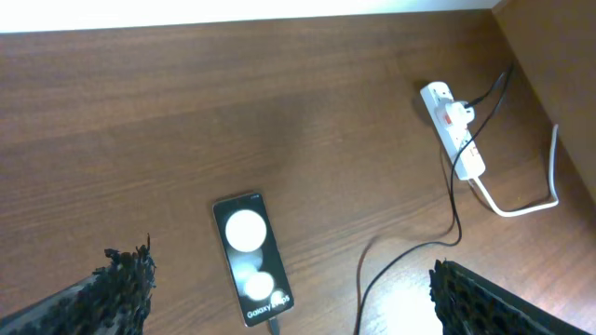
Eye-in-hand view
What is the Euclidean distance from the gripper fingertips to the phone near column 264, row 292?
~0.333 m
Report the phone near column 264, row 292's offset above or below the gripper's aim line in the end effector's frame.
down by 0.251 m
